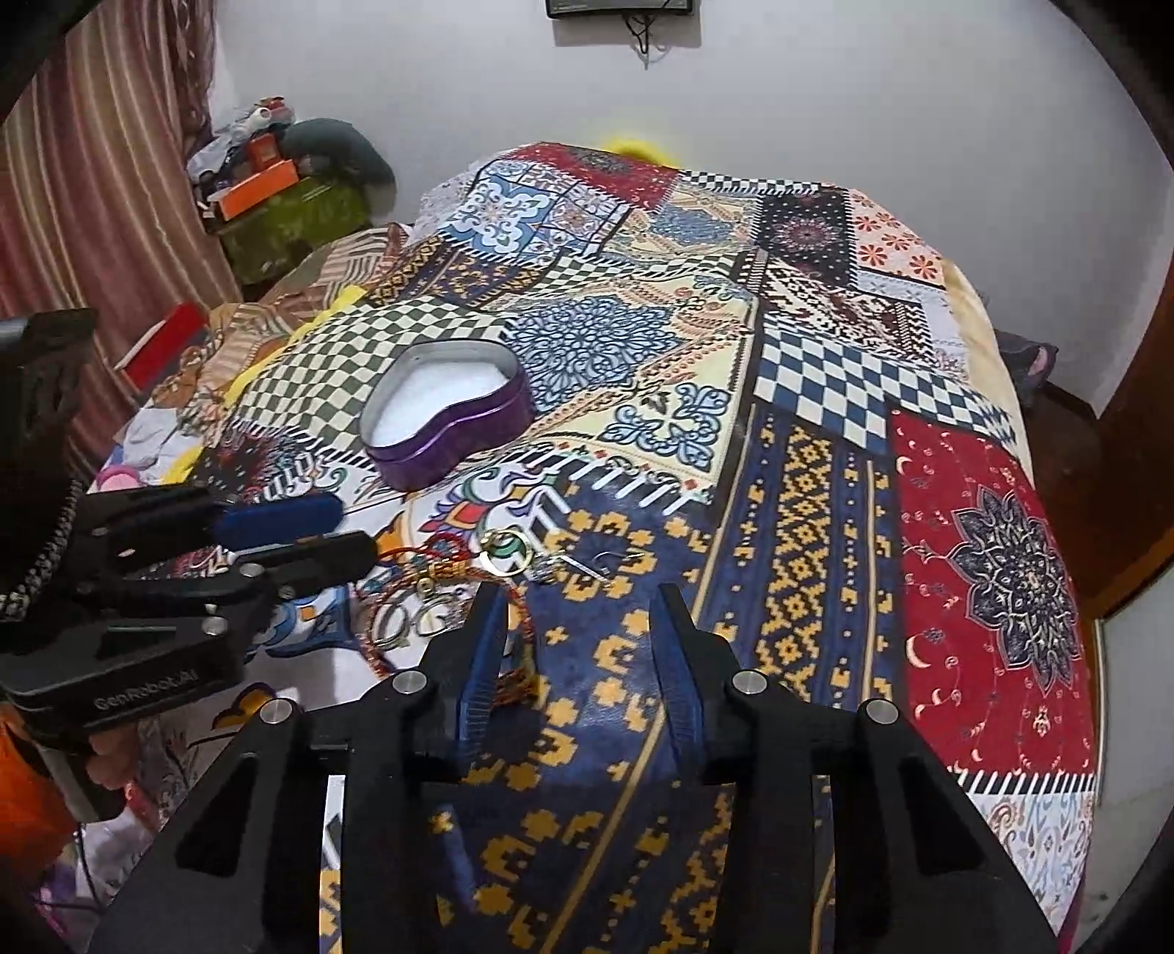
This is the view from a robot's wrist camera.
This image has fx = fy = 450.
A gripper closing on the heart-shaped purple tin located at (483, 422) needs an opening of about 0.10m.
